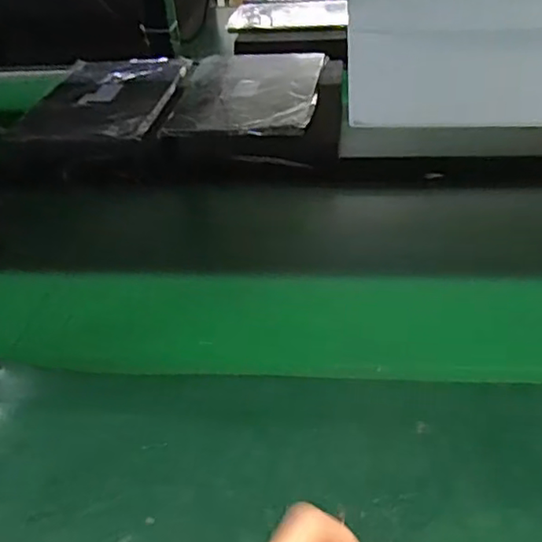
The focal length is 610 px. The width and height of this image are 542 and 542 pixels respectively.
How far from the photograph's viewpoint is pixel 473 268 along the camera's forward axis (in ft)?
2.682

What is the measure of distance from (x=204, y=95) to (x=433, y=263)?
14.78 inches

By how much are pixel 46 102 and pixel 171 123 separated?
0.180 meters

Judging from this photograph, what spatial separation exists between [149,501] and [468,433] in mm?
203

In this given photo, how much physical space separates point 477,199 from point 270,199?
272 mm

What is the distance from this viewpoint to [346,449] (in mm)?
381

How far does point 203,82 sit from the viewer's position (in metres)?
0.834

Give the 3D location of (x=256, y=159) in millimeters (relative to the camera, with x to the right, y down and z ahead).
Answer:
(-17, -140, 784)

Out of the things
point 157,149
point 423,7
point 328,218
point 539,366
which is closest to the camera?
point 539,366

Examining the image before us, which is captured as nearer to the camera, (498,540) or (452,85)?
(498,540)

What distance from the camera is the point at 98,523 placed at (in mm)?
364

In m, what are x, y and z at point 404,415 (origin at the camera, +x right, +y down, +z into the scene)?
(0.088, 0.095, 0.395)

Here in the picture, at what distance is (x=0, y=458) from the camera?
0.411 m

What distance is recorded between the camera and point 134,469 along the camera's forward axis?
39.0 cm

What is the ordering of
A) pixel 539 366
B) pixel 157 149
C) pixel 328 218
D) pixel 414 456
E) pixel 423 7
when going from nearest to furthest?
1. pixel 414 456
2. pixel 539 366
3. pixel 423 7
4. pixel 157 149
5. pixel 328 218

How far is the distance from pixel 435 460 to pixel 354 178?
0.500m

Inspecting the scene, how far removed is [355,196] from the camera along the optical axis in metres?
0.817

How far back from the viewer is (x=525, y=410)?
0.394 m

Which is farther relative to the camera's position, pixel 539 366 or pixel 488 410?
pixel 539 366

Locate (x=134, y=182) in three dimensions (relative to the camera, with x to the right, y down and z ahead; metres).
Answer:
(-0.158, -0.102, 0.731)

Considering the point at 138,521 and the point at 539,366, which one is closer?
the point at 138,521

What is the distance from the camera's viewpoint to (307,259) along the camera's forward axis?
0.832 metres

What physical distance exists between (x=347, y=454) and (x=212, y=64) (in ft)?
2.161
